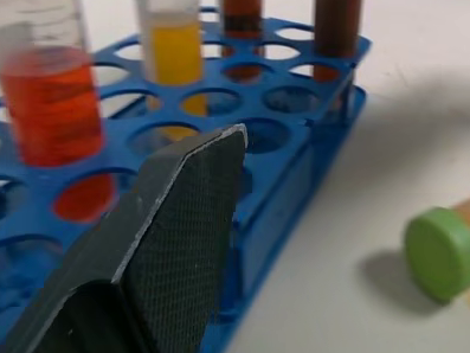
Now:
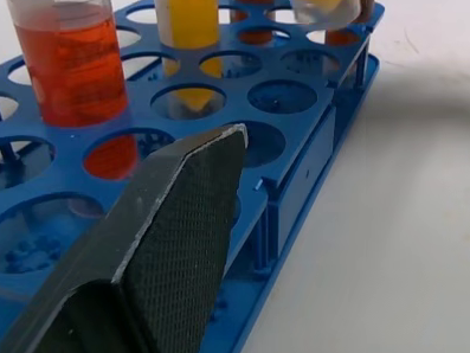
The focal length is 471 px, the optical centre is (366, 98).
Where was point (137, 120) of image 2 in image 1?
[114, 159]
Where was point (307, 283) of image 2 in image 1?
[275, 324]
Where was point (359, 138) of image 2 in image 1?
[340, 173]
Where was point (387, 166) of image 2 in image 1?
[366, 203]
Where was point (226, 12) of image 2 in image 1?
[214, 47]
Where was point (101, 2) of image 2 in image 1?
[76, 48]
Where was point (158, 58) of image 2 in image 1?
[139, 97]
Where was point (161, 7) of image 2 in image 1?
[145, 46]
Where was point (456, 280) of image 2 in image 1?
[425, 323]
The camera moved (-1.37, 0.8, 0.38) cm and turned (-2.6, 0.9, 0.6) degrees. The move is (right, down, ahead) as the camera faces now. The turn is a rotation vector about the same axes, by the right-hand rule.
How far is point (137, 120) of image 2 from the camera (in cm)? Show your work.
In image 1: (114, 159)
Lens distortion: small
With the camera's turn undone = (114, 159) rotated by (2.6, -0.9, -0.6) degrees = (106, 140)
Disparity in x = 106 - 137 = -31 px
Pixels from centre = 106 - 366 = -260 px
Depth = (focal length * move right - pixels from centre * move ahead) / disparity = (471 * (-1.37) - (-260) * 0.38) / (-31) = (-645.27 - (-98.8)) / (-31) = -546.47 / (-31) = 17.6 cm
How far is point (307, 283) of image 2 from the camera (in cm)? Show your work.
In image 1: (275, 324)
Lens distortion: small
With the camera's turn undone = (275, 324) rotated by (2.6, -0.9, -0.6) degrees = (271, 300)
Disparity in x = 271 - 307 = -36 px
Pixels from centre = 271 - 366 = -95 px
Depth = (focal length * move right - pixels from centre * move ahead) / disparity = (471 * (-1.37) - (-95) * 0.38) / (-36) = (-645.27 - (-36.1)) / (-36) = -609.17 / (-36) = 16.9 cm
